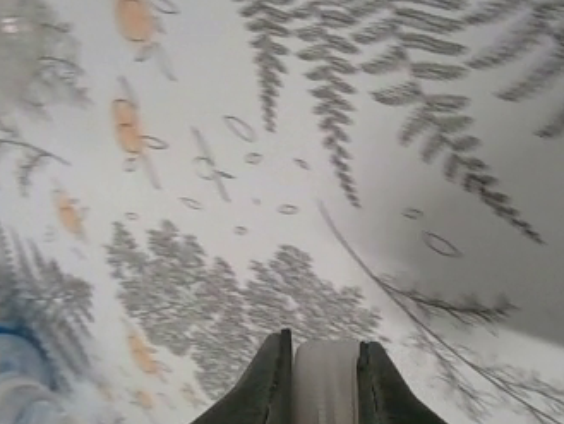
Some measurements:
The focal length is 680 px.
Prompt: how far away is the surface at <30, 409> from the camera in this shot
I need it in centimeters.
Response: 28.2 cm.

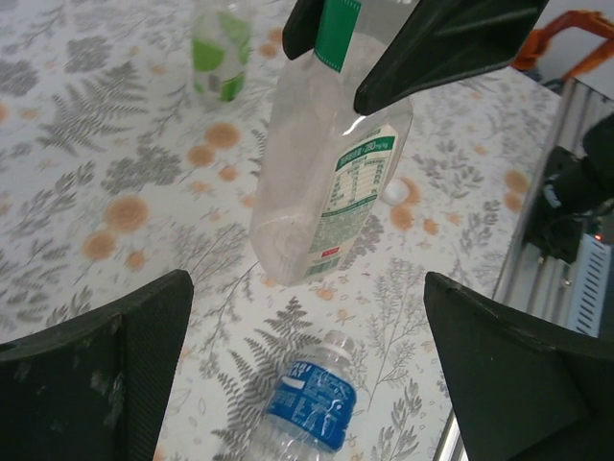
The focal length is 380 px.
Prompt: how far away is the white-and-green bottle at <327, 183> from the camera in this shot
I need it in centimeters.
Response: 17.7 cm.

